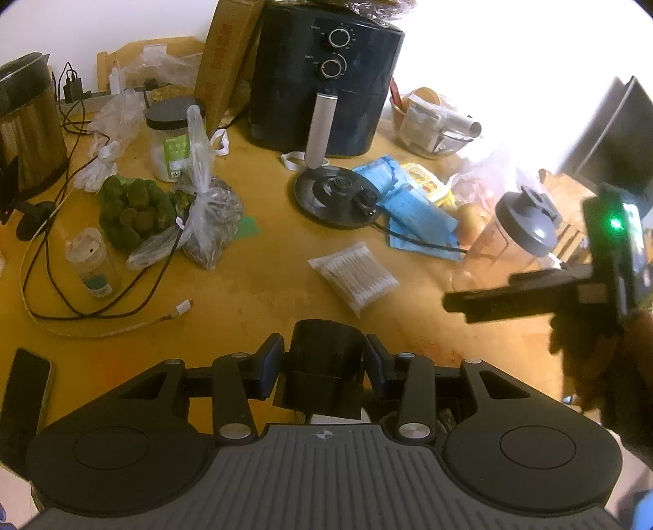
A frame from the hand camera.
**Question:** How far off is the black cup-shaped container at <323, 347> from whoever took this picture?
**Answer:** Roughly 13.2 cm from the viewpoint.

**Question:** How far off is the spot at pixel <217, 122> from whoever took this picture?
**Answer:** Roughly 51.8 cm from the viewpoint.

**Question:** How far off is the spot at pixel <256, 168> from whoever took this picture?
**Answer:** Roughly 50.4 cm from the viewpoint.

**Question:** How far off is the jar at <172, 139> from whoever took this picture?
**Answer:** Roughly 37.7 cm from the viewpoint.

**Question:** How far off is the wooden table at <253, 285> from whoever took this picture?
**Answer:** Roughly 36.7 cm from the viewpoint.

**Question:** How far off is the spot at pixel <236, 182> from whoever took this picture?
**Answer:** Roughly 47.3 cm from the viewpoint.

